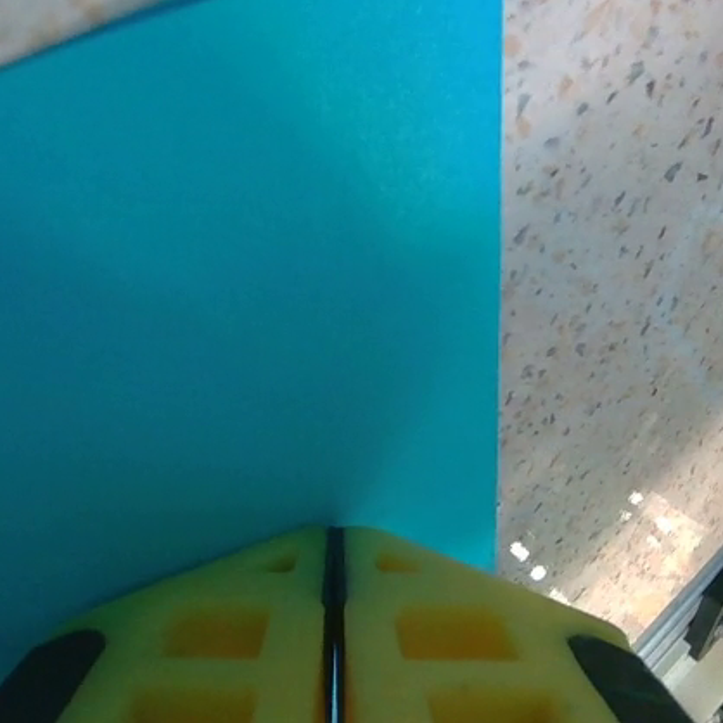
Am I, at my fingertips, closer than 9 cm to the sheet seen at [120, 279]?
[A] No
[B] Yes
[B]

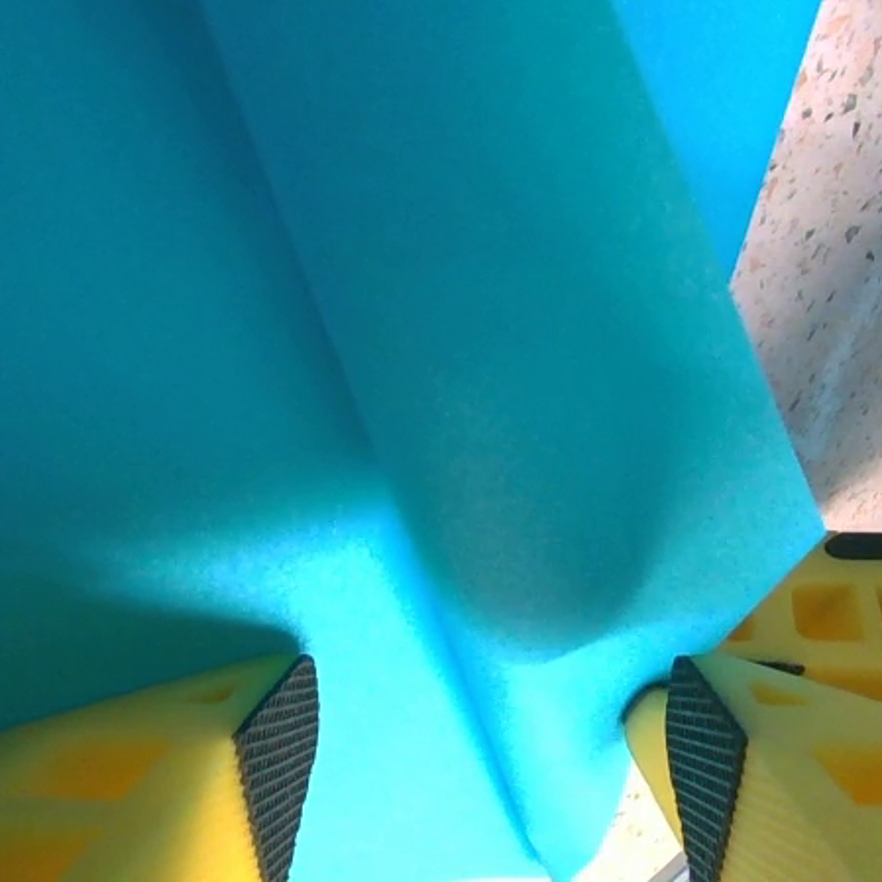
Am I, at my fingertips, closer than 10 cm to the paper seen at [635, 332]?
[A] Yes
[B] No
[A]

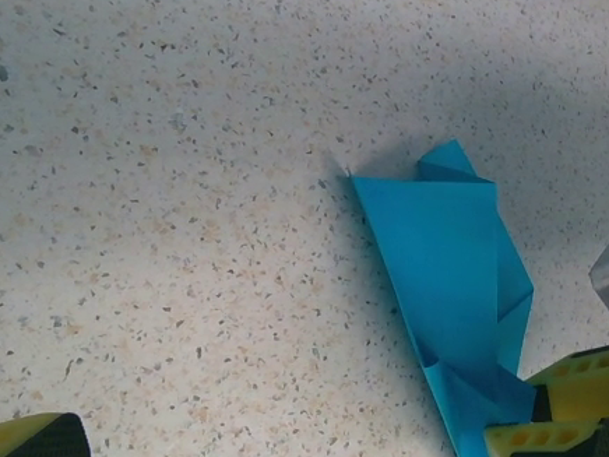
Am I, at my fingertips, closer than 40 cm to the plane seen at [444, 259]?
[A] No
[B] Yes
[B]

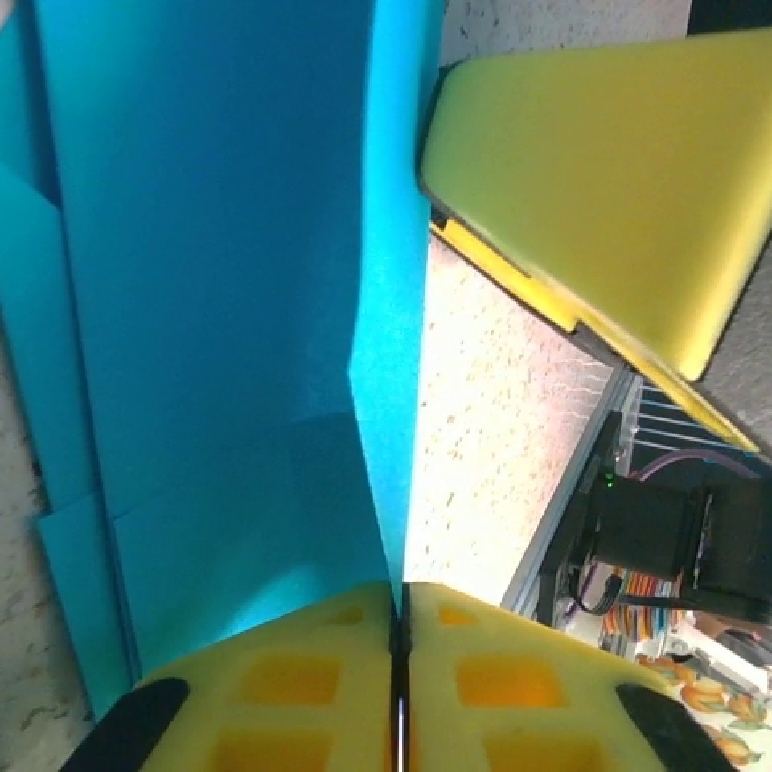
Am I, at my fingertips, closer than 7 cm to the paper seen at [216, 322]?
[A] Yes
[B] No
[A]

